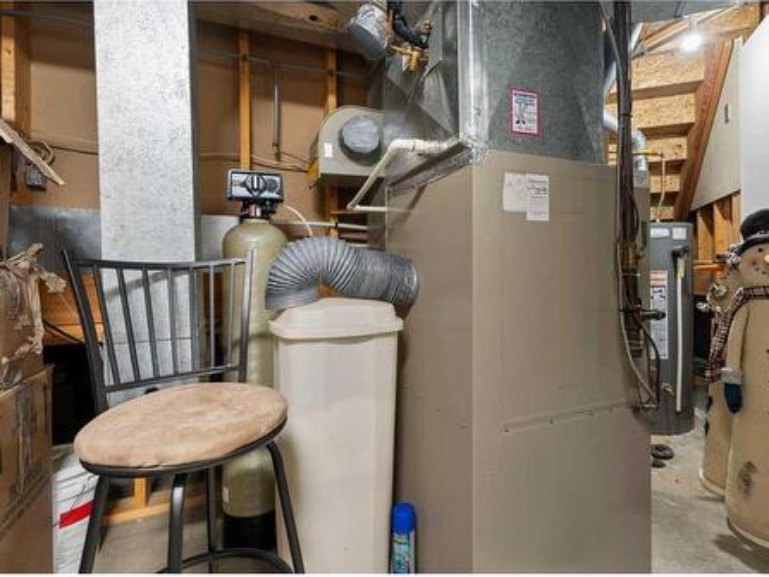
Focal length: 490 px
(1) Give an estimate of the distance between the flexible silver duct hose near x=338, y=274 and the snowman scarf near x=730, y=316.
Solution: roughly 146 centimetres
(2) Give an estimate of the distance between the point at x=300, y=464 and the white pvc pipe near x=387, y=159.
Solution: roughly 91 centimetres
(3) Give an estimate of the distance between the point at x=575, y=102 and the point at x=523, y=398.
Solution: roughly 83 centimetres
